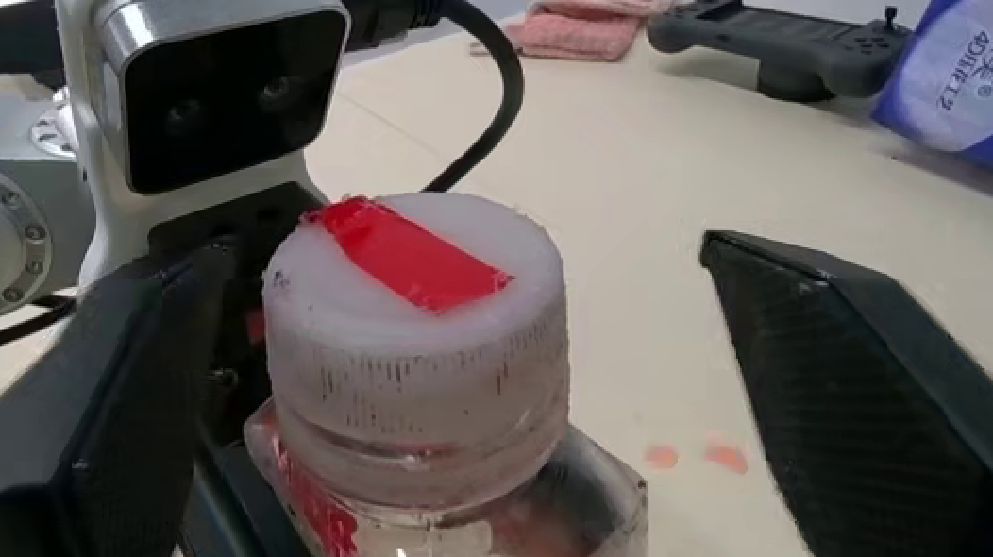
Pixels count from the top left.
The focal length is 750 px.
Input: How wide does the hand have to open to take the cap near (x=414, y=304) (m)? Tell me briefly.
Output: The cap near (x=414, y=304): about 0.041 meters.
